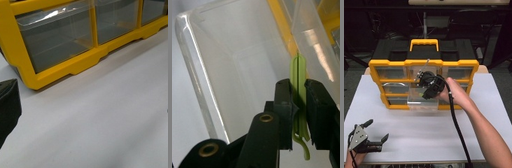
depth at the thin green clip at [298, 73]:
3 inches
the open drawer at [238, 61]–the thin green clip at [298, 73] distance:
9 inches
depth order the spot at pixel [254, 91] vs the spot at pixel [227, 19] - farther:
The spot at pixel [254, 91]
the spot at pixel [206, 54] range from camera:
4 inches
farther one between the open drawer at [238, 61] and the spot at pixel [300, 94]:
The open drawer at [238, 61]
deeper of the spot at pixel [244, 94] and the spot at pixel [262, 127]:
The spot at pixel [244, 94]
